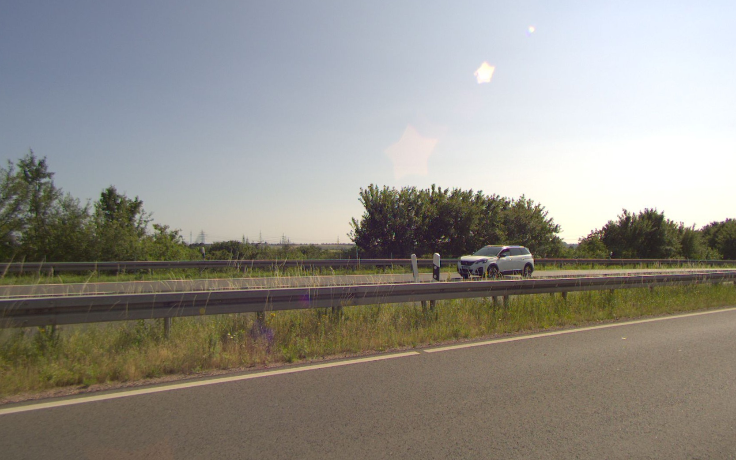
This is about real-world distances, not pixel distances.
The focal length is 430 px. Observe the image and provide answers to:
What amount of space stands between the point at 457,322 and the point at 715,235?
252 feet

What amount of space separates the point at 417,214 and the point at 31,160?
71.1ft

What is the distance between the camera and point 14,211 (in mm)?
19113

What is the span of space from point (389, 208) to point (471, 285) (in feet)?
76.0

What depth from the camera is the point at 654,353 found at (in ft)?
20.0

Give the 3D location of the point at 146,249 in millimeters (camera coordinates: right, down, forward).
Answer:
(-10483, 863, 20138)

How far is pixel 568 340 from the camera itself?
6.85 m

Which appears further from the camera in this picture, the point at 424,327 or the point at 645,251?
the point at 645,251

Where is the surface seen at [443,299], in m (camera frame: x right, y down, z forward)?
(1.51, 1.33, 8.73)

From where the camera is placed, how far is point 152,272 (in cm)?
1848

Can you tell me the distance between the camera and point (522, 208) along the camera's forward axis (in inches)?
1462

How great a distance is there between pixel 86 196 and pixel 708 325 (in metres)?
23.4

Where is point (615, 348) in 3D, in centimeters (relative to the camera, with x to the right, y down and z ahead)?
(355, 164, 636)

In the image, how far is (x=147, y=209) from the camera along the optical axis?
22.4m

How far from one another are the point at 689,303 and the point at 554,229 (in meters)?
28.9

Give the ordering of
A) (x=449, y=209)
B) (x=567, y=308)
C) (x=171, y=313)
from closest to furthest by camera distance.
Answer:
1. (x=171, y=313)
2. (x=567, y=308)
3. (x=449, y=209)

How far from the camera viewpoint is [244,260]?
20062 millimetres

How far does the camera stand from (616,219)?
1853 inches

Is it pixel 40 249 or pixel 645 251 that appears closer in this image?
pixel 40 249

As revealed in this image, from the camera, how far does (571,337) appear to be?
698 centimetres

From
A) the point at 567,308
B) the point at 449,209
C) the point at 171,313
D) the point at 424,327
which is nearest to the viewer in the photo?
the point at 171,313

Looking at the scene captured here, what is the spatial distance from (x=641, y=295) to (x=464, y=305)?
584 cm

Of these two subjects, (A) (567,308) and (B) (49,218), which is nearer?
(A) (567,308)
